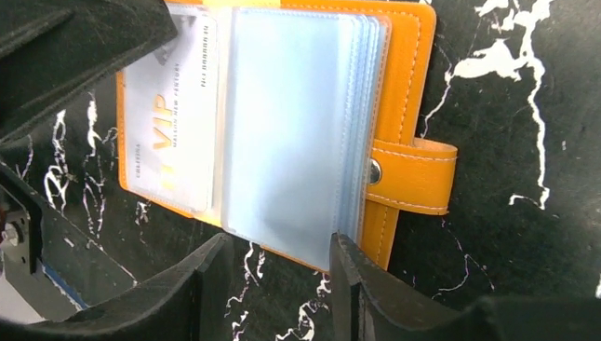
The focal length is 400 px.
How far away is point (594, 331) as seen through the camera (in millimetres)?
31

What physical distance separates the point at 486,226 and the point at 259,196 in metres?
0.086

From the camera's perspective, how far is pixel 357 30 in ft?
0.420

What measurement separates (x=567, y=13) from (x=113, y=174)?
0.231m

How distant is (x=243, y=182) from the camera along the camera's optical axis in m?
0.171

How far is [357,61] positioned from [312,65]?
0.017 m

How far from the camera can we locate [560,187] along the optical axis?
0.120m

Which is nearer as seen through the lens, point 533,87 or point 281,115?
point 533,87

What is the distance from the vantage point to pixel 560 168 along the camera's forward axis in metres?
0.120

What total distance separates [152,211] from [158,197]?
28mm

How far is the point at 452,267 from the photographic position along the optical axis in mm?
143

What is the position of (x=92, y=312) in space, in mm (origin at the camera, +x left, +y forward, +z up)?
(41, 77, -28)

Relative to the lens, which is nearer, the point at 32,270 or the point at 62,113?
the point at 62,113

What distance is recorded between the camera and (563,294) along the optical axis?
12.5 cm

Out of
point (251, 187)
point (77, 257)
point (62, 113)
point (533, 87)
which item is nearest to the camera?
point (533, 87)

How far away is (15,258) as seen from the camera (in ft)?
1.124

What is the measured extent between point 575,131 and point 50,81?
0.169 meters

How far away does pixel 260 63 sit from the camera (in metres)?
0.154

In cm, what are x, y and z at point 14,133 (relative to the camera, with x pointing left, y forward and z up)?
(9.6, 13.4, 1.2)

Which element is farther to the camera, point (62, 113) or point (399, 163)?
point (62, 113)

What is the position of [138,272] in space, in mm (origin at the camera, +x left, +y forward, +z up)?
(103, 251, -65)

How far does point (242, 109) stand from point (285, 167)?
30 mm

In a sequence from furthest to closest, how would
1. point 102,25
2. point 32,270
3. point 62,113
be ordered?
point 32,270 → point 62,113 → point 102,25
